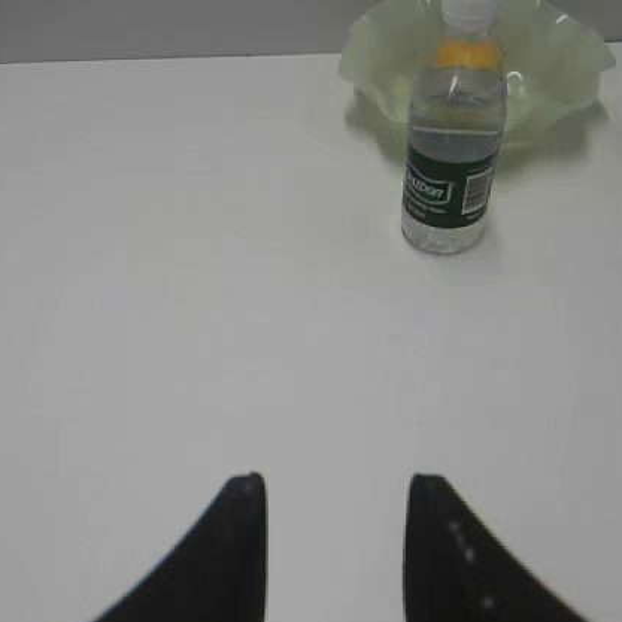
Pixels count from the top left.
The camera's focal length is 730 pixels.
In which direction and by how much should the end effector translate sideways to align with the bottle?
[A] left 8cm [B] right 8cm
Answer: B
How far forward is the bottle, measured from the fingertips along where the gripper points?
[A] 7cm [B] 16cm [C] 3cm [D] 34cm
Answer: D
